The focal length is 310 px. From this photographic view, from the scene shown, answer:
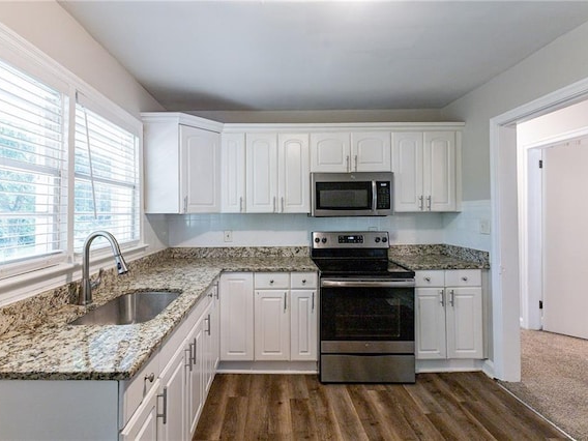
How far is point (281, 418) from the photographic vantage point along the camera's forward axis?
2046 millimetres

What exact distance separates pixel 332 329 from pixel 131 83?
99.1 inches

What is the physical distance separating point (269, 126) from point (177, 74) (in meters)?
0.89

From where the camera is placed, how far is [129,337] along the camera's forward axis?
1.16m

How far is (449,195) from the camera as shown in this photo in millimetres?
2975

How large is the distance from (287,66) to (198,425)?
2530 millimetres

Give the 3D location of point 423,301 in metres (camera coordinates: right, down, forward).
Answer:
(1.10, 0.69, 2.62)

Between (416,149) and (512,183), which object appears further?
(416,149)

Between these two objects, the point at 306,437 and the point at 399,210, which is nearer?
the point at 306,437

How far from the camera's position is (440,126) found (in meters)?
2.94

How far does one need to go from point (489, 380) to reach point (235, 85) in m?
3.21

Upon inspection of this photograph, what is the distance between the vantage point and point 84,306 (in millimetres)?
1544

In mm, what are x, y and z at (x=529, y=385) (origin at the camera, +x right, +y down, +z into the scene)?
(1817, 1275, 2404)

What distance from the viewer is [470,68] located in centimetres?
238

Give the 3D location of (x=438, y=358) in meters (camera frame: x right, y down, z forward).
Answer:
(1.23, 1.18, 2.65)

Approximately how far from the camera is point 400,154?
2950 millimetres

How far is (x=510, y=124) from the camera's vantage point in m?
2.45

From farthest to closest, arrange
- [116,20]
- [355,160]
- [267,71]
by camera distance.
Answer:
[355,160], [267,71], [116,20]

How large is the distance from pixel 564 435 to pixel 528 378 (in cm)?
67

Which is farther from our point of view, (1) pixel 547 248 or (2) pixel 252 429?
(1) pixel 547 248

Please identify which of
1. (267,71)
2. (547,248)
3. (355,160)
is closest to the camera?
(267,71)

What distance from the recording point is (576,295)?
3335 millimetres

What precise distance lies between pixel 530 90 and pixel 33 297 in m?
3.19
